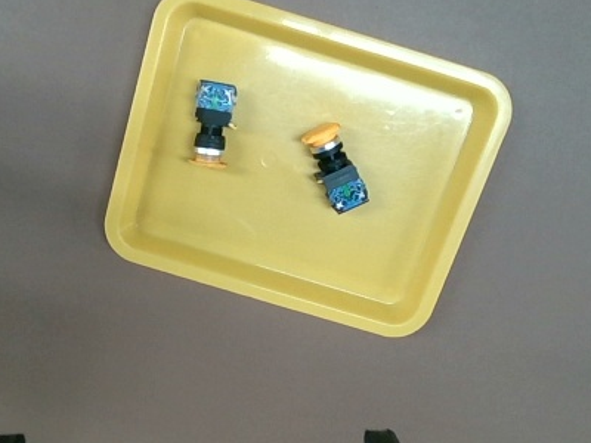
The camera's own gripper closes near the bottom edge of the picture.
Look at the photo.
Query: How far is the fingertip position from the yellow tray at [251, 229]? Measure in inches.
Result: 16.5 inches
